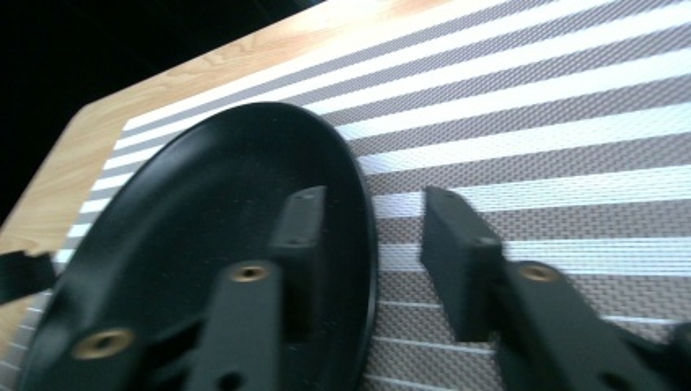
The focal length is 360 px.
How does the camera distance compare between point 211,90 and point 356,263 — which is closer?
point 356,263

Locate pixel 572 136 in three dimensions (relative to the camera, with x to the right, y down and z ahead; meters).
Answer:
(0.082, -0.021, 0.127)

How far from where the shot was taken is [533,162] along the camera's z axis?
0.13 meters

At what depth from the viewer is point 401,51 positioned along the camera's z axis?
0.643ft

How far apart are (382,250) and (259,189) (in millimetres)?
76

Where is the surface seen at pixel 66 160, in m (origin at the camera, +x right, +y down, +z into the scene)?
(-0.318, -0.040, 0.401)

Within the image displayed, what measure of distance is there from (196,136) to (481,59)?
0.16 metres

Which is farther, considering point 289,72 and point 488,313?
point 289,72

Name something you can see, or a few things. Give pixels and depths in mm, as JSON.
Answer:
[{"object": "plate", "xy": [212, 245], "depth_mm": 189}]

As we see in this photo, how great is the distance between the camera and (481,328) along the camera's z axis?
0.08 m

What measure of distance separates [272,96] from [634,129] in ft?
0.65

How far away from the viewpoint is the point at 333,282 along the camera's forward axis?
118 millimetres

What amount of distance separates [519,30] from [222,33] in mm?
1269

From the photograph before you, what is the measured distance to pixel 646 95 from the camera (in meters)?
0.12

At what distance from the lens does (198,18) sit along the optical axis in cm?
118.1

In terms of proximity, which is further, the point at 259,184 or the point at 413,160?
the point at 259,184

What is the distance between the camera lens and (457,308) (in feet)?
0.26

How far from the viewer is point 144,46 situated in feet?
3.79
